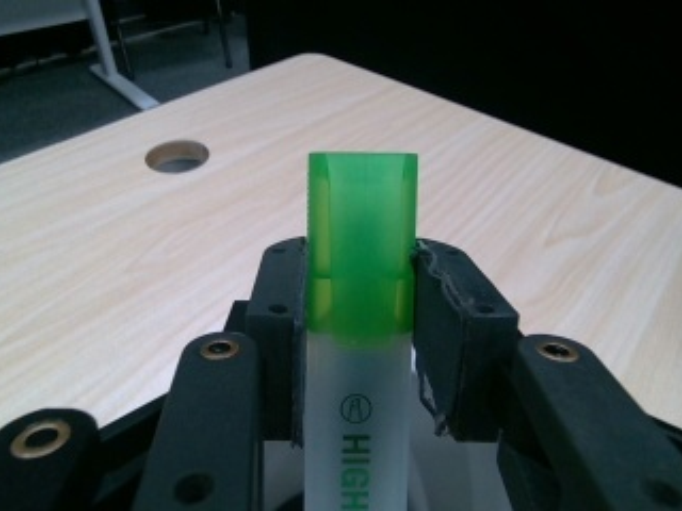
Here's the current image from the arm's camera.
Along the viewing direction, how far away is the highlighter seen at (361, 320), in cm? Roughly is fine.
10
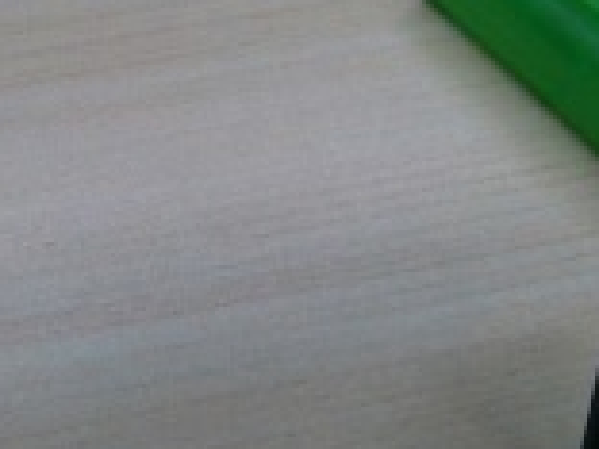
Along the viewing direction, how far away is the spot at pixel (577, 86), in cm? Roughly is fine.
12
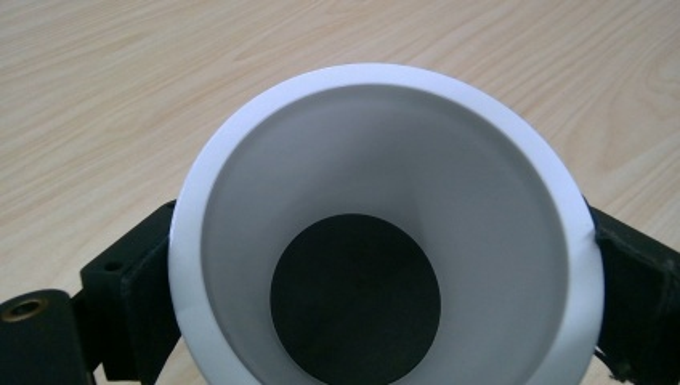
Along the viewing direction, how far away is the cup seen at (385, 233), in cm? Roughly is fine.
14
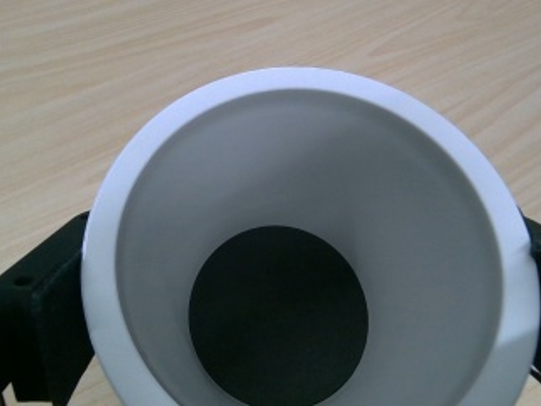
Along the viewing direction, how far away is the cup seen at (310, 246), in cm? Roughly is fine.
14
